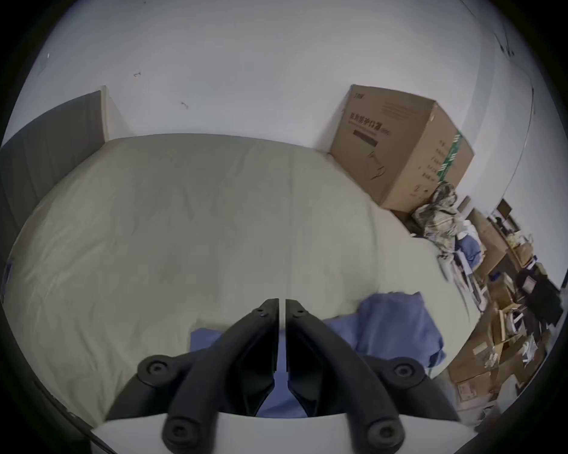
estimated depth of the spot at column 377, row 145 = 638 millimeters.
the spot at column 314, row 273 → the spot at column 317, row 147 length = 931 millimeters.
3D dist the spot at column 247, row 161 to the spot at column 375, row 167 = 549 millimeters.
